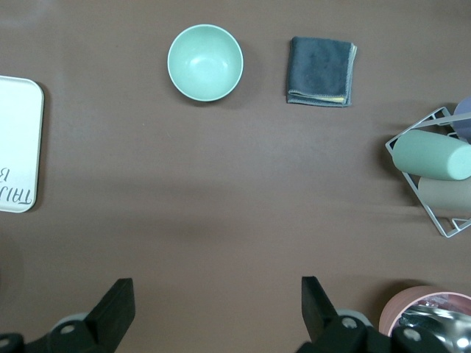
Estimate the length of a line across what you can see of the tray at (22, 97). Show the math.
Physical span ≈ 26.5 cm
Opposite edges: (21, 79), (21, 212)
Span in the image = 212 - 79 = 133 px
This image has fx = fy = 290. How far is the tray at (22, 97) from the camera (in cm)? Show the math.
Depth = focal length · physical span / span in the image = 290 · 26.5 / 133 = 57.8 cm
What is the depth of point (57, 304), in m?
0.59
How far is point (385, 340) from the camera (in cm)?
10.1
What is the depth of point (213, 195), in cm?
57.2
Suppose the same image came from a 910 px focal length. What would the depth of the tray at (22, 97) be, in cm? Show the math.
Depth = focal length · physical span / span in the image = 910 · 26.5 / 133 = 181.3 cm
